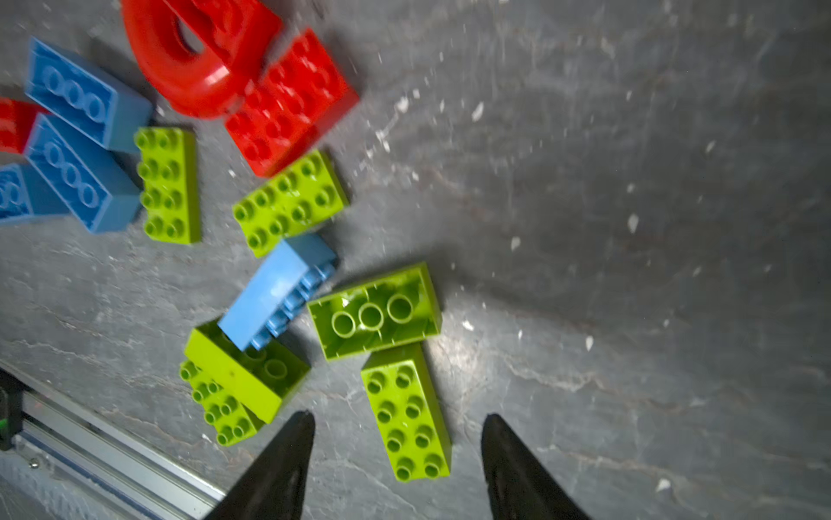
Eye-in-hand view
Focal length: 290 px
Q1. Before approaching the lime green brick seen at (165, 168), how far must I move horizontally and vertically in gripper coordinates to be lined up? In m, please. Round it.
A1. 0.14 left, then 0.06 up

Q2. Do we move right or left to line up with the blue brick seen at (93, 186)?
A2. left

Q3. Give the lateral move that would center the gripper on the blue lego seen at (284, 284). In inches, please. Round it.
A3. 2 left

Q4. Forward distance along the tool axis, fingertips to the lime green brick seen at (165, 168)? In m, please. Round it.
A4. 0.12

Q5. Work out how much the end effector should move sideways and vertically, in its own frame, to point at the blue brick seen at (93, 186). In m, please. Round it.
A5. 0.18 left, then 0.05 up

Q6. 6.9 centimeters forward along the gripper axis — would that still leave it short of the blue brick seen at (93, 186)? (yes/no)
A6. Yes

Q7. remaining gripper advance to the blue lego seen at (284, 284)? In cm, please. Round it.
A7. 6

